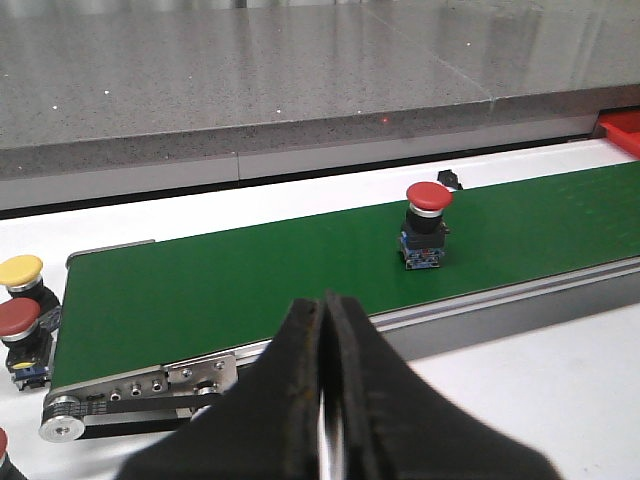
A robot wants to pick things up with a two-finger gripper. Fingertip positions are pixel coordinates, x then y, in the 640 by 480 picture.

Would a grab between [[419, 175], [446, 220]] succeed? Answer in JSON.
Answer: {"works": false, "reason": "finger_hits_object"}

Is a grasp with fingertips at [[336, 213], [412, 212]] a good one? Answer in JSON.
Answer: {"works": false, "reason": "finger_hits_object"}

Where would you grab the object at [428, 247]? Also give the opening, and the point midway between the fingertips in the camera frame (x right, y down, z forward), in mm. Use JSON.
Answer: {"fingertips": [[391, 215], [461, 226]], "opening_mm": 61, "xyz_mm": [93, 3, 435]}

